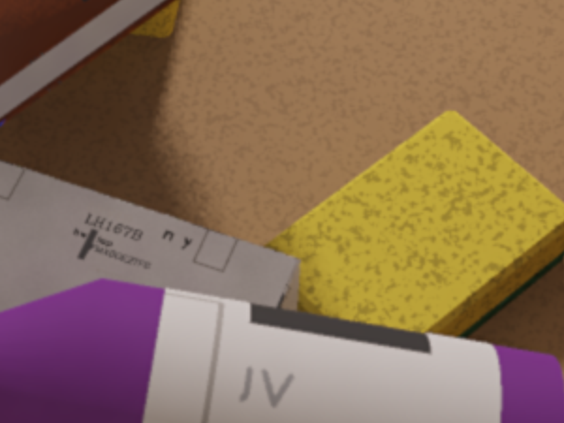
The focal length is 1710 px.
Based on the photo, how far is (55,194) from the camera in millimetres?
476

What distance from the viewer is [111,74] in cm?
59.1

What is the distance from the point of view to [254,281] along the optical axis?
0.46m

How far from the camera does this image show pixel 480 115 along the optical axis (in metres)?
0.59
